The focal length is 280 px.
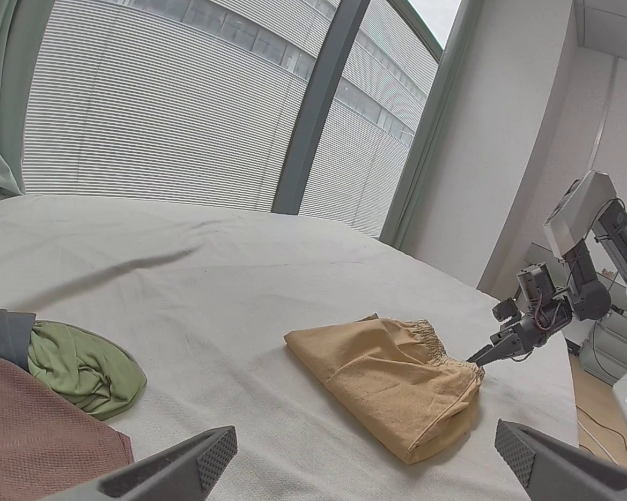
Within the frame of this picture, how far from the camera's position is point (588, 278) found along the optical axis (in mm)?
296

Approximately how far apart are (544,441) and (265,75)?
1.599 metres

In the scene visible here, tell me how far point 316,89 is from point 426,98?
1.078 meters

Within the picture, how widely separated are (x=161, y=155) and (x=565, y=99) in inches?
126.10

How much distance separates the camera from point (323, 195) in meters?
1.787

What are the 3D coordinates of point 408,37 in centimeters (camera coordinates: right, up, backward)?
(62.8, 160.5, -173.5)

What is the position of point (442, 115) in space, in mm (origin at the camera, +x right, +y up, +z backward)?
(983, 1115, -1986)

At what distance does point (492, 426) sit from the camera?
0.993 ft

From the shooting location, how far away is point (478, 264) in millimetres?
1898

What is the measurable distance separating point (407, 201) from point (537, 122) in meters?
1.198

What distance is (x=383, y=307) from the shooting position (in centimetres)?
63.2

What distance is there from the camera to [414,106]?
2003 mm

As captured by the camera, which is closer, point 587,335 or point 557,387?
point 557,387

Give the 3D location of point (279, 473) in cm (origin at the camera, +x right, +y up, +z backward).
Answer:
(-3.9, -20.1, -20.7)

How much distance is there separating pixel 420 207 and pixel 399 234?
0.292m

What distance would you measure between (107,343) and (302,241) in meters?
0.792

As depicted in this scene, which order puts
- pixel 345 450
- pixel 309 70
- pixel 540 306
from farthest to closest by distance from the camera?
pixel 309 70 → pixel 540 306 → pixel 345 450

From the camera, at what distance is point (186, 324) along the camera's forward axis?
1.260ft

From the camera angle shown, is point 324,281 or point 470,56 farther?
point 470,56

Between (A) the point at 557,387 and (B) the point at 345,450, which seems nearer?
(B) the point at 345,450

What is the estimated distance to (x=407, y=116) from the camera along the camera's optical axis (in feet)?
6.552

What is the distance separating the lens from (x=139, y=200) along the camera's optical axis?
40.02 inches

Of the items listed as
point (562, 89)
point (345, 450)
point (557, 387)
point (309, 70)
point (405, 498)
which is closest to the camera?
point (405, 498)
